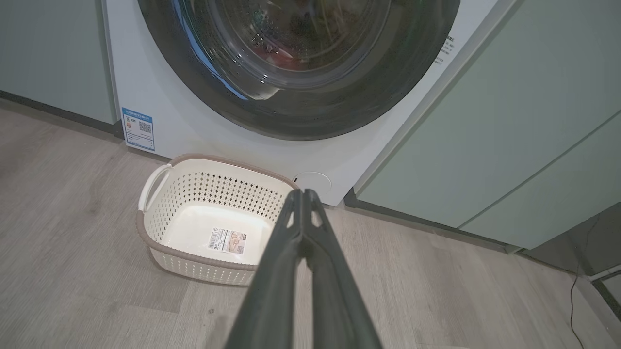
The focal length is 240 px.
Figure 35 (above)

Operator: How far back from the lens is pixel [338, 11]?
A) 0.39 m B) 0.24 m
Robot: A
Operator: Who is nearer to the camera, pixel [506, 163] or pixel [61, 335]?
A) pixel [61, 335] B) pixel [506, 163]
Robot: A
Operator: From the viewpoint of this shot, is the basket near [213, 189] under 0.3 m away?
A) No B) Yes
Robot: A
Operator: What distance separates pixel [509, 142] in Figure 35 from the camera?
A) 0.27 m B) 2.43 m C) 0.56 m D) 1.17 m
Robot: C
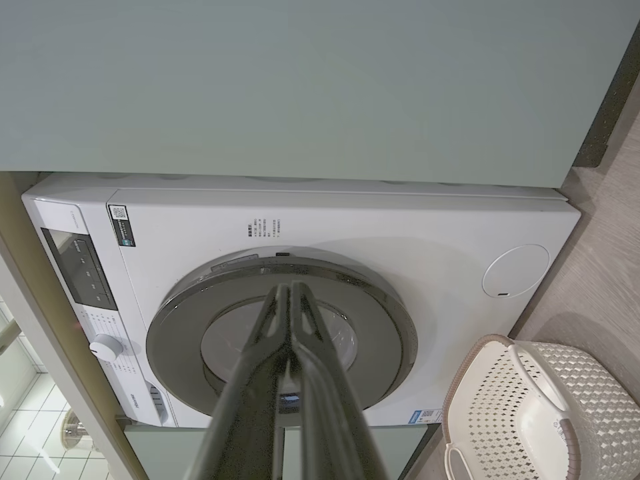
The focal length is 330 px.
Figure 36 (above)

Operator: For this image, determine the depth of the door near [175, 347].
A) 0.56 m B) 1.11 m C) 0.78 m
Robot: A
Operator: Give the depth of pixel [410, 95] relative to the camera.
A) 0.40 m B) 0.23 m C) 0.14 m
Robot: A
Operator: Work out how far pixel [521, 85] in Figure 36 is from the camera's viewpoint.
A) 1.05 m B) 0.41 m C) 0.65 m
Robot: B
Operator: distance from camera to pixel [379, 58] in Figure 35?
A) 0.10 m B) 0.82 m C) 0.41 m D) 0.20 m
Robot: C
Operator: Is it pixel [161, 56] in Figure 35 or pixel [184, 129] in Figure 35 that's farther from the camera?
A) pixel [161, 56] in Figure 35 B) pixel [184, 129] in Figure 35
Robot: B
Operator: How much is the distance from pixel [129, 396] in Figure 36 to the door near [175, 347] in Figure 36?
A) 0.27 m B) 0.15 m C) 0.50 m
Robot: A
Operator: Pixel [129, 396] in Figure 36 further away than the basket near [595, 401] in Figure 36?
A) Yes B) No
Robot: A
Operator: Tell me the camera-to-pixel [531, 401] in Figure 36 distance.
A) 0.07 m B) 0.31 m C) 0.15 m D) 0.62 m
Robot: D
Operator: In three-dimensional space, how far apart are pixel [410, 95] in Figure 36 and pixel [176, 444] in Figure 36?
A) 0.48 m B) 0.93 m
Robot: B
